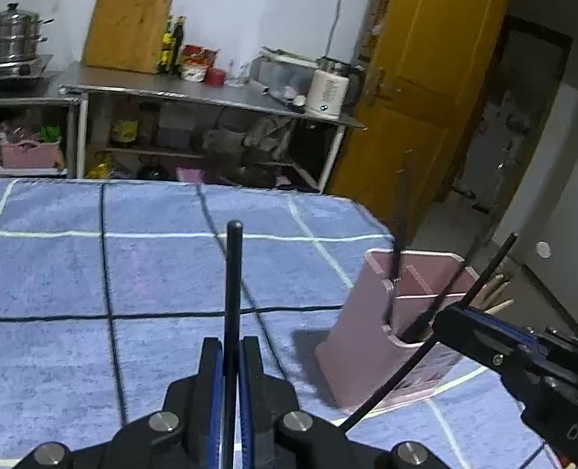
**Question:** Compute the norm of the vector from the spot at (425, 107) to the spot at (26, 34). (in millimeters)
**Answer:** Around 1774 mm

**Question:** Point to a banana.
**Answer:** Can't see any banana

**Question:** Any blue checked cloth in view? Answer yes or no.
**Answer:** Yes

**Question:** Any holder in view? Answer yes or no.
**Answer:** Yes

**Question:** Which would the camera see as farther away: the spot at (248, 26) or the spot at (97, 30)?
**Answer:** The spot at (248, 26)

